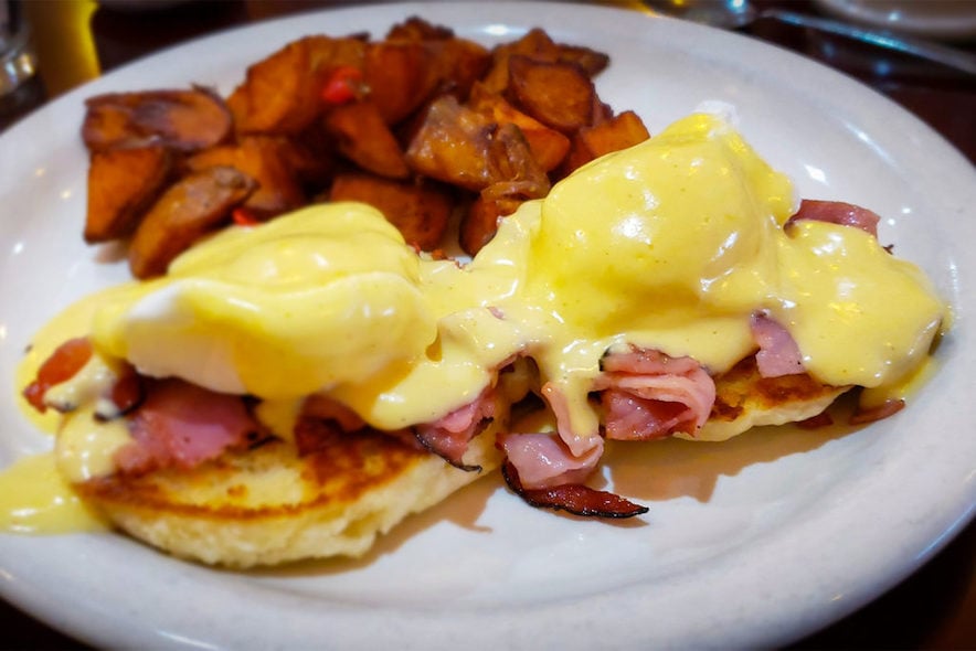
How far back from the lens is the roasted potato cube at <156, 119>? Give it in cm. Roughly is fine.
38 cm.
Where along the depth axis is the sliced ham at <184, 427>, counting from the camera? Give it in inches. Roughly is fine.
11 in.
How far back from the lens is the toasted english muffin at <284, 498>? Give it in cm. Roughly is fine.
27 cm.
